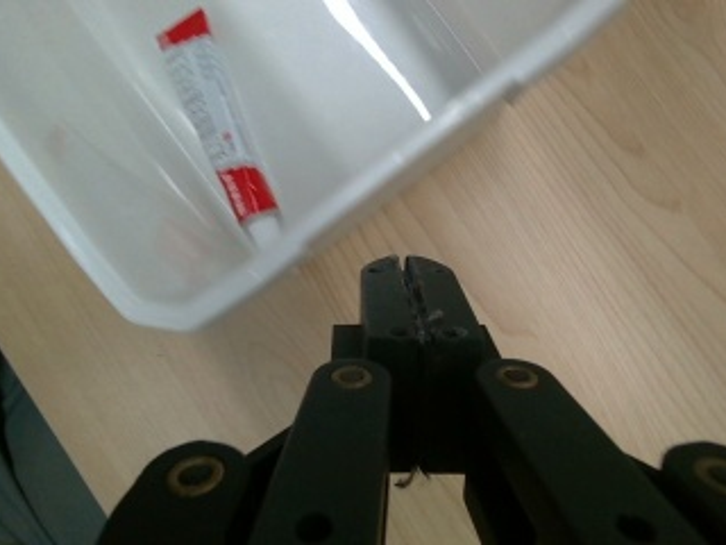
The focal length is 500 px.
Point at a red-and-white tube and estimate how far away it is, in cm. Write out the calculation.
Position in the image: (218, 126)
Opposite edges: (199, 138), (242, 122)
Span in pixels = √((242 − 199)² + (138 − 122)²) = 46 px
True span ≈ 2.4 cm
Depth = focal length × true span ÷ span in pixels = 500 × 2.4 ÷ 46 = 26.1 cm
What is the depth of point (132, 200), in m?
0.266
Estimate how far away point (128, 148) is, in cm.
26.5
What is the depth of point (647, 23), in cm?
24.2
